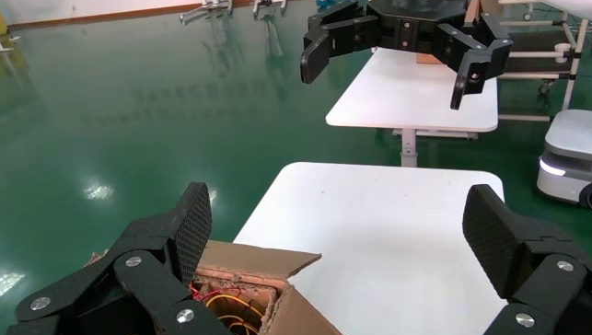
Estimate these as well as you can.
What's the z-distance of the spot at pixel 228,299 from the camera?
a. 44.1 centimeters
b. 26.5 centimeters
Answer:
a. 44.1 centimeters
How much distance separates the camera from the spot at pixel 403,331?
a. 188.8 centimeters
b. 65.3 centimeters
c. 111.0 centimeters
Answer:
b. 65.3 centimeters
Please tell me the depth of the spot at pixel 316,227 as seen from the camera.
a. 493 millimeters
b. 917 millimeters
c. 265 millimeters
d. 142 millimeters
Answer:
b. 917 millimeters
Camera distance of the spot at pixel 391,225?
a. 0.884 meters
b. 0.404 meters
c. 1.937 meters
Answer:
a. 0.884 meters
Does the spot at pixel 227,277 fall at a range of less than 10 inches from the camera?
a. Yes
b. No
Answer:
b. No
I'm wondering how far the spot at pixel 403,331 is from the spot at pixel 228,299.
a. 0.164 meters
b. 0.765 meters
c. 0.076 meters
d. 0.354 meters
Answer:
d. 0.354 meters
